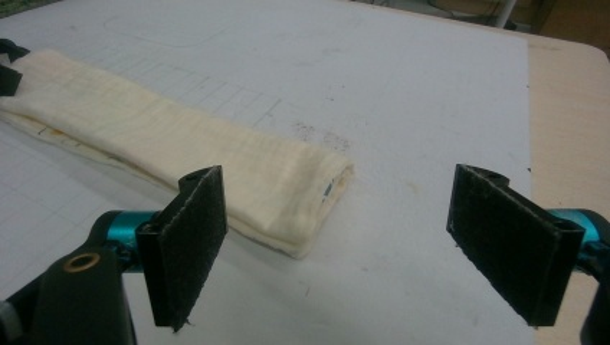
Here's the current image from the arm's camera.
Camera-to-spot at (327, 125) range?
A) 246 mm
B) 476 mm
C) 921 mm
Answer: A
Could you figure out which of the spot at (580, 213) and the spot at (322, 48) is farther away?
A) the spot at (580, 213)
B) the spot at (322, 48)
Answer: B
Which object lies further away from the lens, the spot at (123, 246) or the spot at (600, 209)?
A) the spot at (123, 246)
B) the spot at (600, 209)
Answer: B
